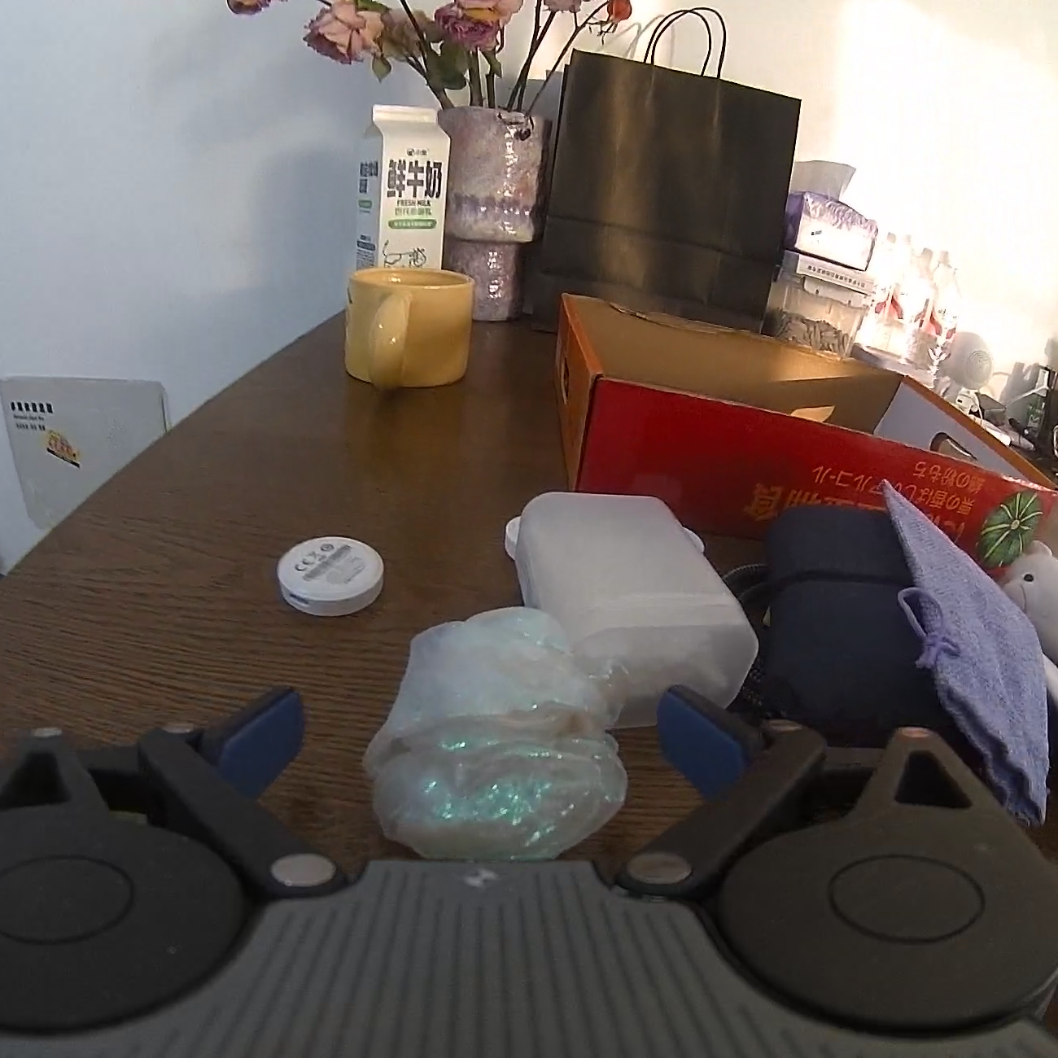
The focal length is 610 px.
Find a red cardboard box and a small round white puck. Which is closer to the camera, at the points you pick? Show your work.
Red cardboard box: pixel (737, 427), depth ≈ 25.9 cm
Small round white puck: pixel (325, 574), depth ≈ 22.4 cm
Comparison: 22.4 < 25.9
Answer: small round white puck
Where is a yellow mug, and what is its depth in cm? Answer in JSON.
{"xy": [407, 317], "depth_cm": 37.3}
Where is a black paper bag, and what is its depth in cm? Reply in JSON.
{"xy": [670, 185], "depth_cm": 53.8}
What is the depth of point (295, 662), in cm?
19.7
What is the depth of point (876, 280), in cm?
60.6
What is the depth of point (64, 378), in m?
0.852
